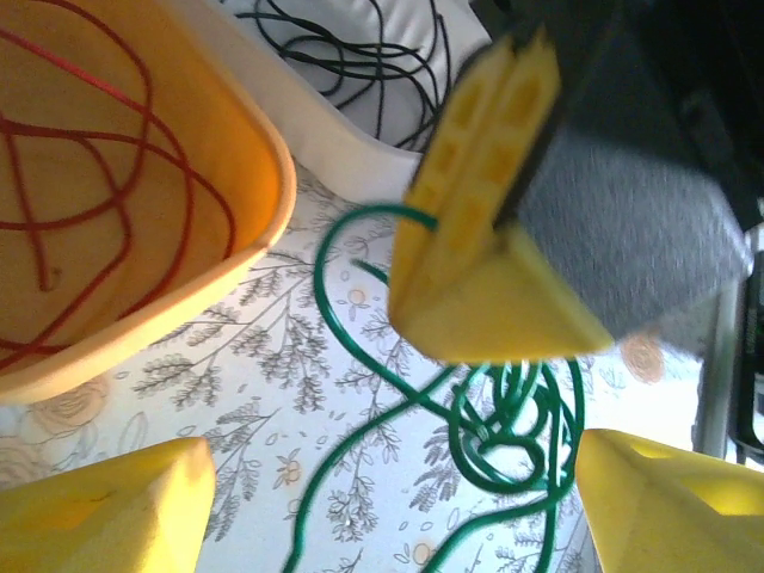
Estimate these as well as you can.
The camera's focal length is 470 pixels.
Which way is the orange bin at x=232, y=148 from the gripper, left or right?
Left.
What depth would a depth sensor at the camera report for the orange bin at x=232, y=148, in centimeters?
Approximately 22.0 cm.
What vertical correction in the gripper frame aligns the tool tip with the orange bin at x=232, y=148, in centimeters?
3.5 cm up.
